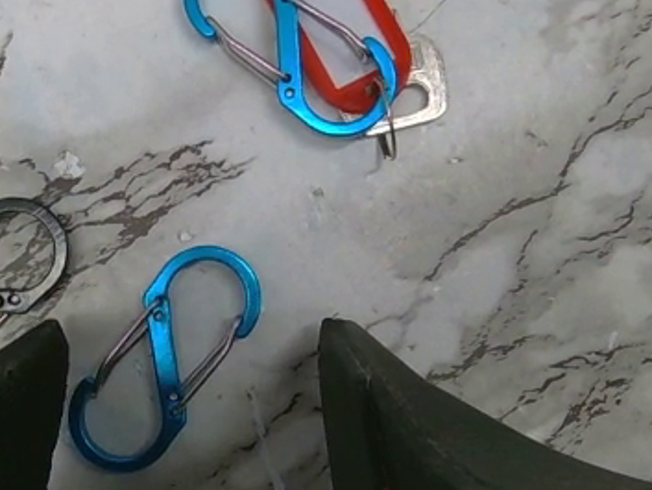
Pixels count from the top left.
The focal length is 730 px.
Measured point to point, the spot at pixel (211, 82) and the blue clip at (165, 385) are 6.5 cm apart.
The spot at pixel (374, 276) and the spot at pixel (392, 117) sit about 3.4 cm from each other.
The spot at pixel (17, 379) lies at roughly 10.6 cm from the camera.
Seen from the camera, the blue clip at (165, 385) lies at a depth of 14.6 cm.
